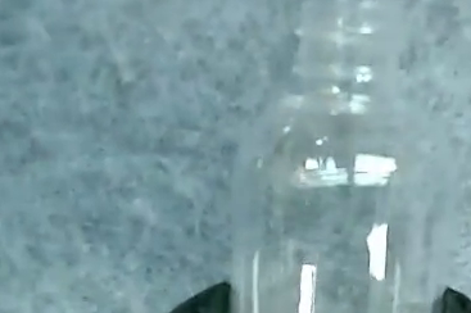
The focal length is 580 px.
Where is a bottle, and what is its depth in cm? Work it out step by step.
Pixel: (342, 211)
Edges: (235, 250), (444, 256)
Apparent size = √((444 − 235)² + (256 − 250)²) = 209 px
True size ≈ 4.7 cm
Depth = focal length × true size ÷ apparent size = 580 × 4.7 ÷ 209 = 13.0 cm
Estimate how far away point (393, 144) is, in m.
0.122
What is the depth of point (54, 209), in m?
0.126
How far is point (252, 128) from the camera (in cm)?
12.3
